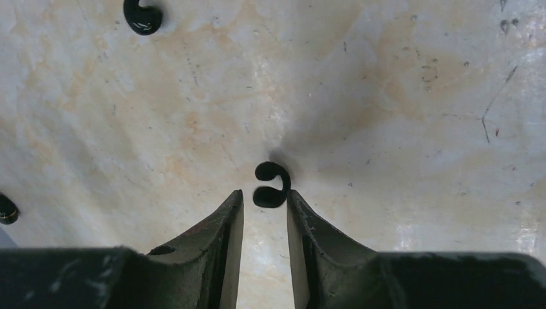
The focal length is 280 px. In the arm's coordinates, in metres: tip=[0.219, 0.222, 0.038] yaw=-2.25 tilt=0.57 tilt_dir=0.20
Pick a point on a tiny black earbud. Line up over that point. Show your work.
Tiny black earbud: pixel (143, 17)
Going straight down, the gripper lands at: (283, 173)
Offset right in the image ≈ -0.075 m
Offset up in the image ≈ 0.083 m
Image right, in the arm's axes = (cos(yaw), sin(yaw)) = (cos(-2.25), sin(-2.25)) = (-0.628, -0.778)
Image up, in the arm's axes = (-sin(yaw), cos(yaw)) = (0.778, -0.628)
Move = offset right × image right + offset up × image up = -0.075 × (-0.628, -0.778) + 0.083 × (0.778, -0.628) = (0.112, 0.006) m
Goal = tip + move = (0.219, 0.222) + (0.112, 0.006) = (0.331, 0.228) m
Distance to move = √(0.112² + 0.006²) = 0.112 m
Lined up already (within 0.02 m)? 0.112 ≥ 0.02, so no
